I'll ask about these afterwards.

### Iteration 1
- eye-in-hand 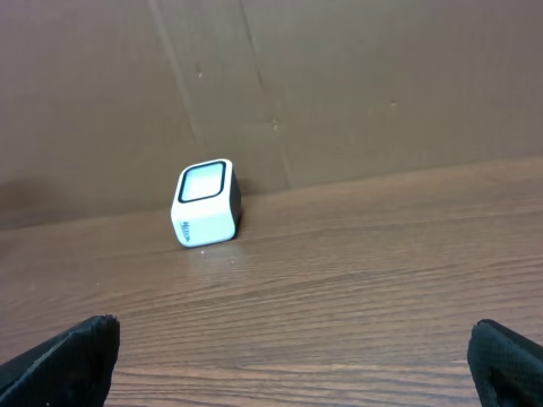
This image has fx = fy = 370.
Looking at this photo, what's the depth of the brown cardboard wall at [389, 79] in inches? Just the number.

21.0


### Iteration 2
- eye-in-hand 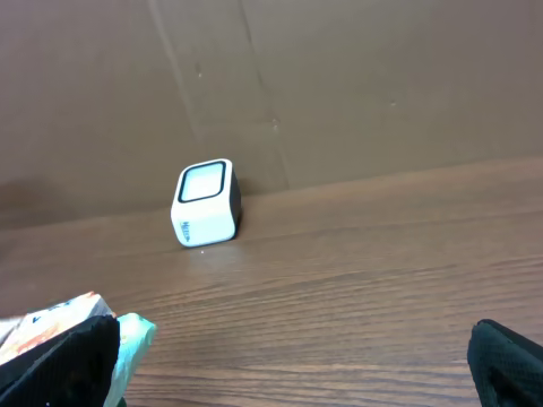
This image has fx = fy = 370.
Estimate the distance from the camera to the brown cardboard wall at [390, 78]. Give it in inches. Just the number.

20.9

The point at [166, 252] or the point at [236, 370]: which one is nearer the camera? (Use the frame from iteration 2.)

point at [236, 370]


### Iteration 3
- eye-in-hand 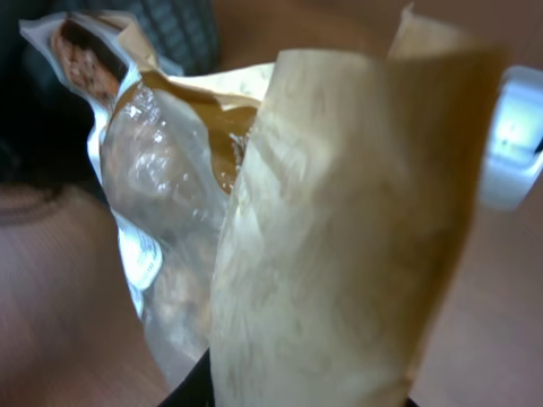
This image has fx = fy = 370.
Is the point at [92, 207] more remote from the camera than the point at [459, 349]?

Yep.

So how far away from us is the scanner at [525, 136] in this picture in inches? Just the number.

14.6

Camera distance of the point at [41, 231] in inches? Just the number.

21.5

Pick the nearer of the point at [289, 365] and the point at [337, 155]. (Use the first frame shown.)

point at [289, 365]

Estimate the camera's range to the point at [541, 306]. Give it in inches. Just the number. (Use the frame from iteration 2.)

11.4


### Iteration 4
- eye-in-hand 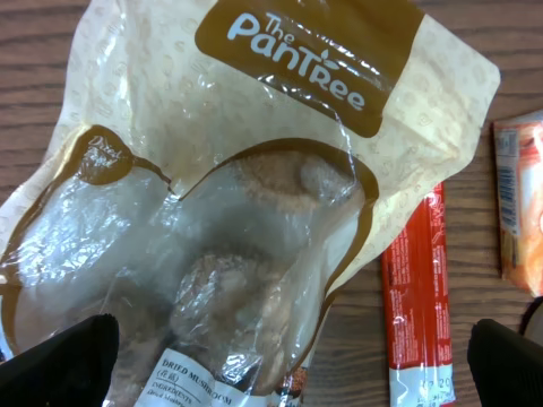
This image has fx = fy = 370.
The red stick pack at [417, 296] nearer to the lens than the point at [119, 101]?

Nope.

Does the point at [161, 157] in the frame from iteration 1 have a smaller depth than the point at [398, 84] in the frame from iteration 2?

Nope.

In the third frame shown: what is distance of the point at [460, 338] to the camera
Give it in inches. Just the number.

14.3

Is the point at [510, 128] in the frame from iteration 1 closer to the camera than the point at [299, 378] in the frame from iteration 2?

Nope.

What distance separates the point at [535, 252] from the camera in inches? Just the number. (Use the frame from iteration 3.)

15.1

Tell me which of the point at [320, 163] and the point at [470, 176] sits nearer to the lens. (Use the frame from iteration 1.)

point at [470, 176]

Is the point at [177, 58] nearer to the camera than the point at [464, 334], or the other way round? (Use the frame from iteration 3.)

point at [464, 334]

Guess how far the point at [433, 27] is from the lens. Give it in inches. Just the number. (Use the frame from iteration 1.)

19.2

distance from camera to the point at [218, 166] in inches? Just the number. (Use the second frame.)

22.9

